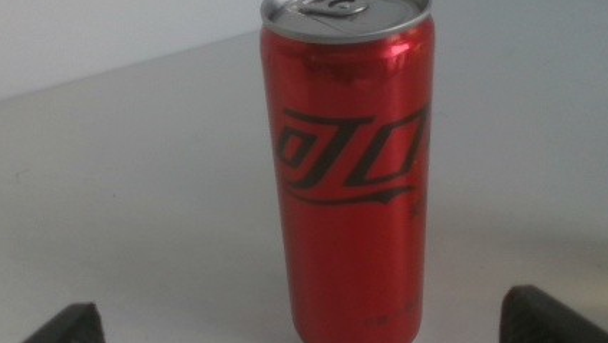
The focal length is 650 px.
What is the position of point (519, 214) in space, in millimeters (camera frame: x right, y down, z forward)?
(113, 23, 342)

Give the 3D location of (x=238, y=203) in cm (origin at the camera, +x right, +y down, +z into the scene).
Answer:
(-3.7, 1.8, 37.0)

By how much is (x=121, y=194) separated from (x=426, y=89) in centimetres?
23.4

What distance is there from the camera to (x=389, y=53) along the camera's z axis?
0.19 metres

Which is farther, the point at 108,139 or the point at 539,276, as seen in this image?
the point at 108,139

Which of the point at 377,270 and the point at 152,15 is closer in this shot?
the point at 377,270

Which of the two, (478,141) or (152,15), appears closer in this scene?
(478,141)

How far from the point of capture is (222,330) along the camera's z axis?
0.29 meters

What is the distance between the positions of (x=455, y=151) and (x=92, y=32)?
30.6 centimetres

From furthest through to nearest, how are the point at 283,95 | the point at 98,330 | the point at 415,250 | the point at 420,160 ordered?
1. the point at 415,250
2. the point at 420,160
3. the point at 283,95
4. the point at 98,330

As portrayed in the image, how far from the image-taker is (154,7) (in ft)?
1.75

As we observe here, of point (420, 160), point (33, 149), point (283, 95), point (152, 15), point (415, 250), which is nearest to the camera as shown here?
point (283, 95)

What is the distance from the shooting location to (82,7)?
50.7cm

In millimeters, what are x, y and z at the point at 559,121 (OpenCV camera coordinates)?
(160, -31, 412)

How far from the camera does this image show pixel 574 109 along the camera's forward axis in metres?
0.42

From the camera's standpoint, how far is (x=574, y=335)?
0.10 m

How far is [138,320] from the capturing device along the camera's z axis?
11.80 inches

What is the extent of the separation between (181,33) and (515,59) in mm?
272

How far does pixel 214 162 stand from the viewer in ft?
1.34

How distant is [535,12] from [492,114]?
0.579 feet

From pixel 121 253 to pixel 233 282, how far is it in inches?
2.67

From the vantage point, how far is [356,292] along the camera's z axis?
0.24 m

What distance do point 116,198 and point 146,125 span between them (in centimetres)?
8.9
